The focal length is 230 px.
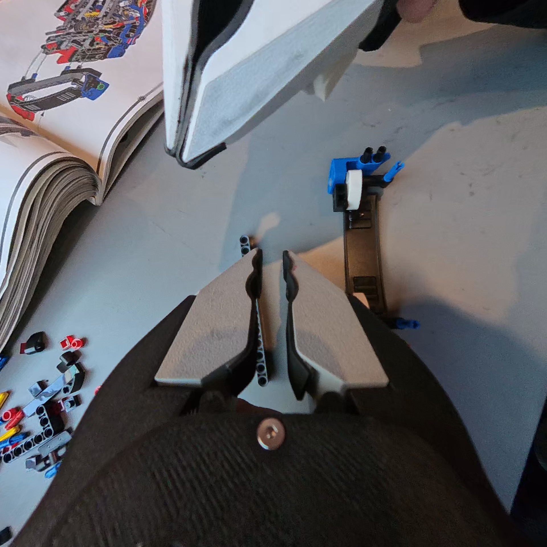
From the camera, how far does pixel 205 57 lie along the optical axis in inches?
2.29

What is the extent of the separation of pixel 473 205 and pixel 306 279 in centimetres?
14.9

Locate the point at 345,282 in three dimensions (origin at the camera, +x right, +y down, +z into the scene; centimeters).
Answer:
(5.1, 0.7, 16.3)

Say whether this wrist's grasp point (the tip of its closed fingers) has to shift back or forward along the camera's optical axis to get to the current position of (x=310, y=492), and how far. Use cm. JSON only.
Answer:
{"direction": "back", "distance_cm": 11.0}

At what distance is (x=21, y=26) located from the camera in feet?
0.646

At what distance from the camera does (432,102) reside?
0.575 feet

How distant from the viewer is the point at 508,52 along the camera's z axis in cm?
17.6

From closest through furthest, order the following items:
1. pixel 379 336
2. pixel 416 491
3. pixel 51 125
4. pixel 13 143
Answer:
pixel 416 491 < pixel 379 336 < pixel 13 143 < pixel 51 125

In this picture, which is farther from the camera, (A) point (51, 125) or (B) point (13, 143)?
(A) point (51, 125)

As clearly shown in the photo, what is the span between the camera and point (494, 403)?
0.144m

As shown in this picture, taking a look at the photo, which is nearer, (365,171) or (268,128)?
(365,171)

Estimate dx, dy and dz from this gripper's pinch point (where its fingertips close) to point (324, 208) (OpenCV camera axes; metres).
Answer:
(0.038, -0.034, 0.019)

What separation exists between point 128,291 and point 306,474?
17.6 centimetres

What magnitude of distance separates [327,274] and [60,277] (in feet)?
0.675

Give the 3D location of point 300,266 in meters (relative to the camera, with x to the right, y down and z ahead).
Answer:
(0.014, -0.003, 0.113)

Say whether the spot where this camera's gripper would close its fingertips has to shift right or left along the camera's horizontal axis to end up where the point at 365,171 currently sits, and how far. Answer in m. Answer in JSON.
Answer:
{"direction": "right", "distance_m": 0.063}

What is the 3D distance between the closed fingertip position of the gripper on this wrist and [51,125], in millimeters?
197

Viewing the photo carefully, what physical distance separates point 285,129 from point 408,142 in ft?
0.308

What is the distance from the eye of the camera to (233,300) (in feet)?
0.301

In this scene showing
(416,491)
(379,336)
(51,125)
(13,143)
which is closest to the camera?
(416,491)

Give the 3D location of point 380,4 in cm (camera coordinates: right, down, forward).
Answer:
(2.5, -6.2, 5.3)

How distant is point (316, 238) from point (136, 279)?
140 millimetres

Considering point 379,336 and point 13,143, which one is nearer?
point 379,336

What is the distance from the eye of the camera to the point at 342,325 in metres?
0.081

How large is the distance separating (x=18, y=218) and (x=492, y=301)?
0.310 metres

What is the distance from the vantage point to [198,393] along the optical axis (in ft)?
0.205

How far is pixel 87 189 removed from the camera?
0.557 ft
